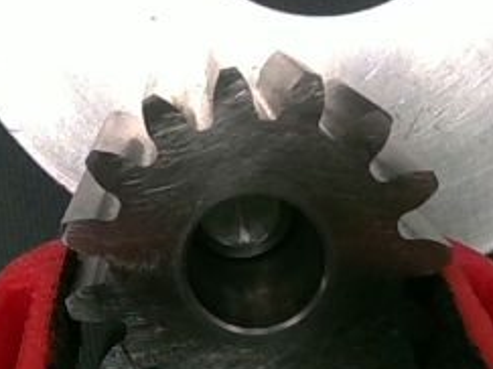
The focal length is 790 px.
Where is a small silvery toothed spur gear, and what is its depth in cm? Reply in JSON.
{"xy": [248, 254], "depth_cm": 8.9}
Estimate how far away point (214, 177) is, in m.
0.08
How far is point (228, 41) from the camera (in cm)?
12.8
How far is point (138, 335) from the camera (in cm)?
8.2
